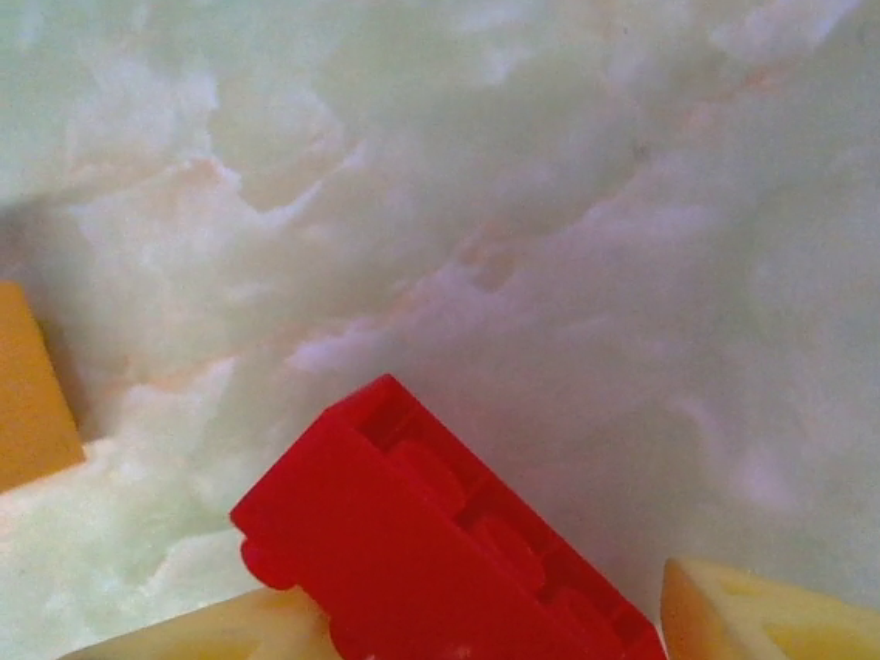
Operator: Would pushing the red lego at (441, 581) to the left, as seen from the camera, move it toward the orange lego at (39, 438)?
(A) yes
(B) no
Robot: A
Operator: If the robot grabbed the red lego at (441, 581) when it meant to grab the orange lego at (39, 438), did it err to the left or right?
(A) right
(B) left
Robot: A
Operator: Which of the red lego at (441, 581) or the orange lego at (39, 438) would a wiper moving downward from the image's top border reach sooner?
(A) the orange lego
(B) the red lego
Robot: A
